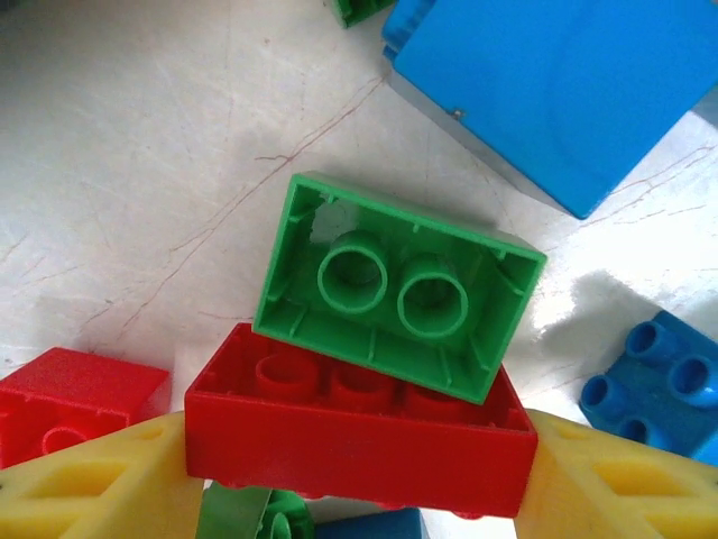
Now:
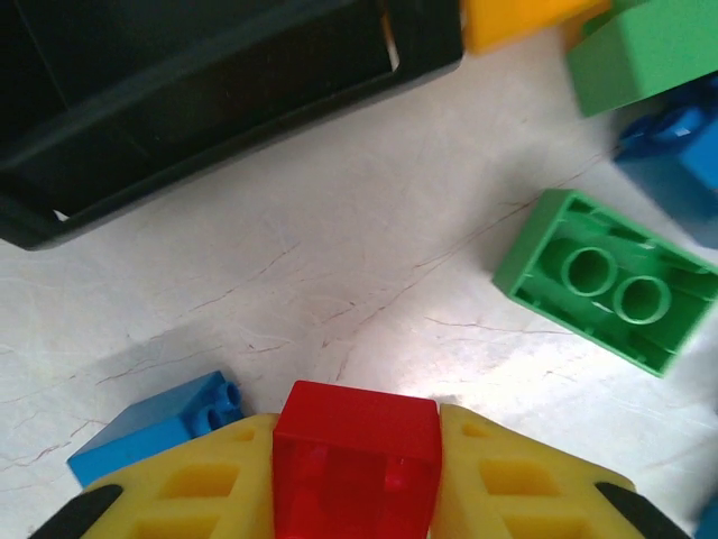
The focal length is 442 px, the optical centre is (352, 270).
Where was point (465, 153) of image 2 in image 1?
[200, 95]
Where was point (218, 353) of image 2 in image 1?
out of view
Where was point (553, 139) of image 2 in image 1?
[311, 64]
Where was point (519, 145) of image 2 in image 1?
[268, 77]
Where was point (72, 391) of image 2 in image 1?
out of view
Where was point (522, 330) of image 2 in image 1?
hidden
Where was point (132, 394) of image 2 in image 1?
out of view
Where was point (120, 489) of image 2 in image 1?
on the gripper
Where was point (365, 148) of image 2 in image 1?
[74, 102]
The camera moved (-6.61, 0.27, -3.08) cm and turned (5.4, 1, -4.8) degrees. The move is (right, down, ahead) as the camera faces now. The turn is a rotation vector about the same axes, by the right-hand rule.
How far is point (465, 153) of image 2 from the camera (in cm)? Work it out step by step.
In image 1: (200, 95)
Lens distortion: small
Corrected for the turn = (200, 95) rotated by (-5.4, -1, 4.8) degrees = (210, 129)
Shift in x = 210 − 465 = -255 px
Pixels from centre = 210 − 352 = -142 px
Depth = (focal length × move right − pixels from centre × move ahead) ÷ shift = (442 × (-6.61) − (-142) × (-3.08)) ÷ (-255) = (-2921.62 − 437.36) ÷ (-255) = -3358.98 ÷ (-255) = 13.2 cm
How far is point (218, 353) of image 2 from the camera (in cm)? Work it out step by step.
In image 1: out of view, so can't triangulate
Depth ≈ 15.0 cm
